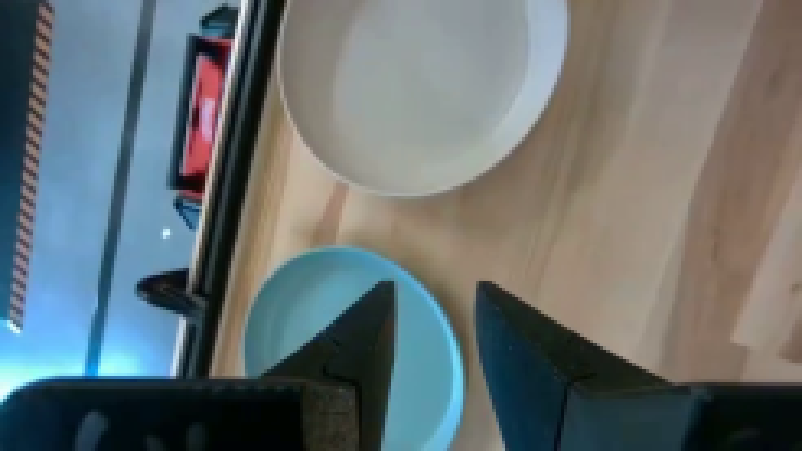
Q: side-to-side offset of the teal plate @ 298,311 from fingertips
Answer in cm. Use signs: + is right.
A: -9.8
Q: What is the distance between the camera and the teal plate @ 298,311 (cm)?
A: 33.7
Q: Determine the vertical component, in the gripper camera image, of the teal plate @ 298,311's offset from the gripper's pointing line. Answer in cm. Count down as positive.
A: 12.4
